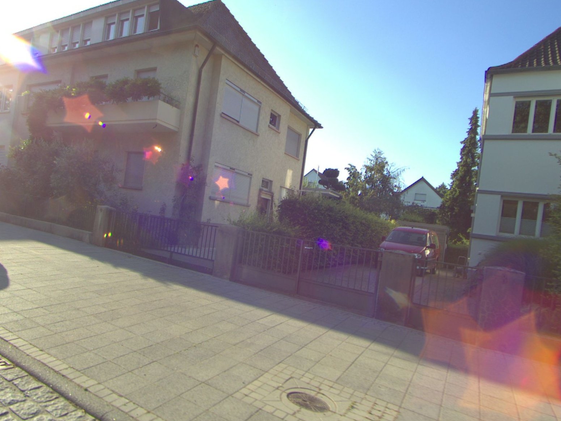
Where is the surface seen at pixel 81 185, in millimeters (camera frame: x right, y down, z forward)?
(-6564, -785, 11389)

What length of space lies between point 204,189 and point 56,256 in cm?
634

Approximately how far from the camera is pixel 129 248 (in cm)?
913

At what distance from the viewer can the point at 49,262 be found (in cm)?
668

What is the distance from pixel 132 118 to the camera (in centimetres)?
1216

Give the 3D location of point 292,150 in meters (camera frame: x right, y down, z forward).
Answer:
(0.65, -3.25, 20.23)

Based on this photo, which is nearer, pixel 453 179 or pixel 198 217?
pixel 198 217

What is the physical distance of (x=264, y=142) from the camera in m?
16.5

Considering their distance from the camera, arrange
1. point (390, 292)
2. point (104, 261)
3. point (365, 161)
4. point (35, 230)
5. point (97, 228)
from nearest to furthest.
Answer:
point (390, 292) < point (104, 261) < point (97, 228) < point (35, 230) < point (365, 161)

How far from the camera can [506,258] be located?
730 centimetres

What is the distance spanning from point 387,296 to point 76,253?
22.5 feet

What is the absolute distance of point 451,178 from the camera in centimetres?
3967

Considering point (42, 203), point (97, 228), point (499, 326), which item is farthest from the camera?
point (42, 203)

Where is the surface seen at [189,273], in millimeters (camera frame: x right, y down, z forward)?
(-1973, 1315, 7591)

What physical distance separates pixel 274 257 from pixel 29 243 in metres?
6.05

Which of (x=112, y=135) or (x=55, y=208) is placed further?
(x=112, y=135)

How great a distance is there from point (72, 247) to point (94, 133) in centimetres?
773

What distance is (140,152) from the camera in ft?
44.2

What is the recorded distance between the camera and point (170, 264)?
8283mm

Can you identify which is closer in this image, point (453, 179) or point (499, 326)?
point (499, 326)

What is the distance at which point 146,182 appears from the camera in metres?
13.0

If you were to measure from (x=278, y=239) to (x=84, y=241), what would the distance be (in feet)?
18.6

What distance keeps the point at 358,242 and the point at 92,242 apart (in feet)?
30.9
